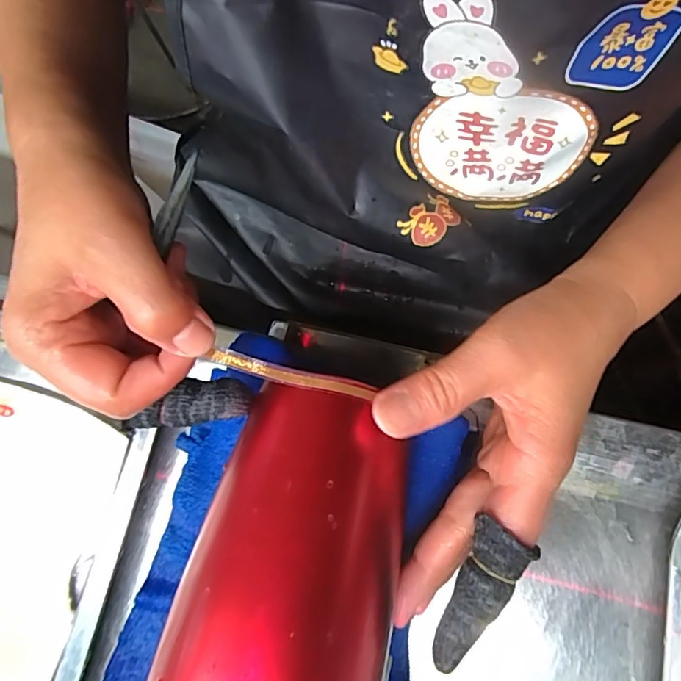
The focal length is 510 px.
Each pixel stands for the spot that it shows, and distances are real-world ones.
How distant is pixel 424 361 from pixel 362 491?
0.098 meters

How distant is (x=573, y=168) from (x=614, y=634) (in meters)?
0.244

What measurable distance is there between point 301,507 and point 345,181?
14.6 cm

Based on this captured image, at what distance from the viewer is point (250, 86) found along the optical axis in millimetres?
207

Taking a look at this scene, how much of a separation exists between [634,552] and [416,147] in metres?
0.246

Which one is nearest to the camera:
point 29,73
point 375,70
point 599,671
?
point 375,70

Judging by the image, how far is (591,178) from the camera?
254 mm

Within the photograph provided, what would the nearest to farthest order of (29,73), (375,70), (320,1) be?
1. (320,1)
2. (375,70)
3. (29,73)

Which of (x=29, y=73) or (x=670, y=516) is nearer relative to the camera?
(x=29, y=73)

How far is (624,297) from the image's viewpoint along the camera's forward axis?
218 millimetres

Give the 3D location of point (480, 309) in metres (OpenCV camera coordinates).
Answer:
(0.097, -0.022, 0.346)

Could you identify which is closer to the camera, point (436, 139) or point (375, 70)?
point (375, 70)

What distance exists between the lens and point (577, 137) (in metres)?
0.220

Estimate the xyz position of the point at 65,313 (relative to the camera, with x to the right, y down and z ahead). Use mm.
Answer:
(-104, -12, 207)

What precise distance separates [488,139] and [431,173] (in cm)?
3.7

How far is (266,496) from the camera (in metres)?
0.217

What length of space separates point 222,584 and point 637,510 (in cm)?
21.9

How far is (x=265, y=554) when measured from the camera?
20.9 cm

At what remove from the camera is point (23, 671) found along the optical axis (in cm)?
46.2

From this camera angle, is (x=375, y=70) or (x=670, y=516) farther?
(x=670, y=516)

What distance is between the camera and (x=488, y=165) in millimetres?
248

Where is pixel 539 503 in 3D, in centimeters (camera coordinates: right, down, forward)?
(7.8, 6.3, 20.1)

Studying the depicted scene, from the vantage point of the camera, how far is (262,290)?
14.93 inches
